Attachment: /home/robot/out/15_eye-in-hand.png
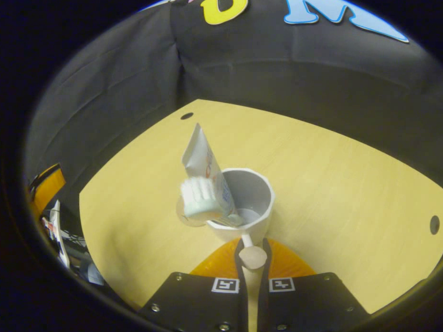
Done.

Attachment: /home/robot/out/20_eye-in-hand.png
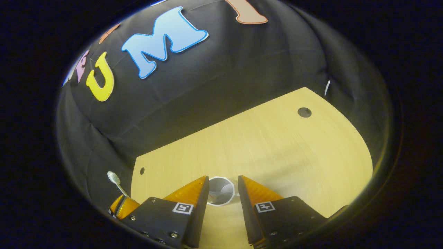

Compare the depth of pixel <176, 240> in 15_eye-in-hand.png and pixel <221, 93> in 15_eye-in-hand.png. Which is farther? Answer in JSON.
{"result": "pixel <221, 93> in 15_eye-in-hand.png"}
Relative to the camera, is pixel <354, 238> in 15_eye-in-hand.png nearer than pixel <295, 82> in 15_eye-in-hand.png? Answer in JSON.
{"result": true}
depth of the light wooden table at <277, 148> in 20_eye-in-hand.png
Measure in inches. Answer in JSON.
{"result_in": 12.2}
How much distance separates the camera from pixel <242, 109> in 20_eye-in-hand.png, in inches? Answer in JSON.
{"result_in": 19.8}
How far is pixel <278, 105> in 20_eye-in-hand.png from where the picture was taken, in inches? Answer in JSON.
{"result_in": 16.1}
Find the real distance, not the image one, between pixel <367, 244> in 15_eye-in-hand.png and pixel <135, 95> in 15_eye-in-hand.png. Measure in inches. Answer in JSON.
{"result_in": 47.0}
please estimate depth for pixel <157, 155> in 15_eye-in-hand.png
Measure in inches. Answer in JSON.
{"result_in": 15.7}
